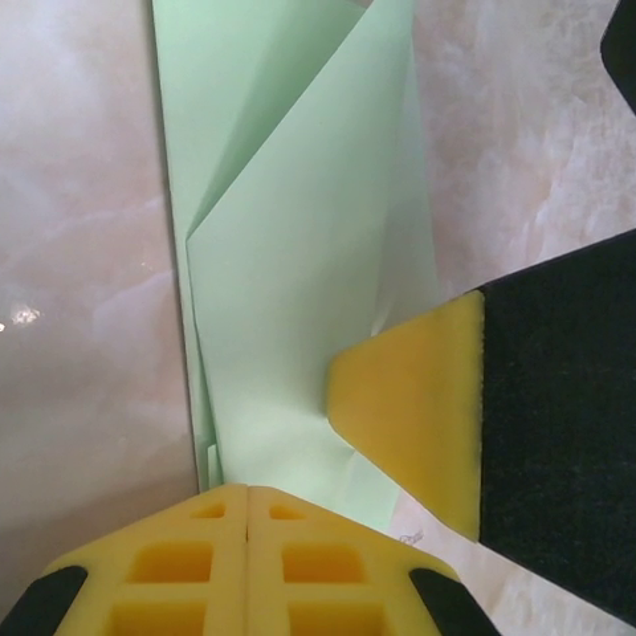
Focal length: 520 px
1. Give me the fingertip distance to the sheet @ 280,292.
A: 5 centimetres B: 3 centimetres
A: 5 centimetres
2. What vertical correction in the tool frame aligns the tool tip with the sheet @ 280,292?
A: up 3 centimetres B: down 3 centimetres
A: up 3 centimetres
